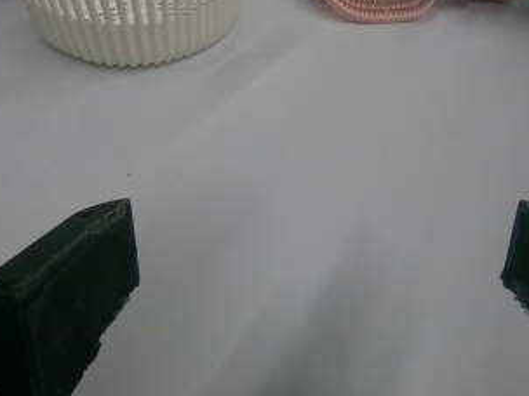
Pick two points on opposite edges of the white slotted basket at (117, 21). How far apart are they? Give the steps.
True size: about 12.7 cm
Edge pixels: (33, 22), (235, 22)
Size in pixels = 235 - 33 = 202 px
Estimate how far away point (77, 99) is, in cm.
22.1
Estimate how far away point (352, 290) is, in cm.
16.8
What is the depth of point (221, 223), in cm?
18.1
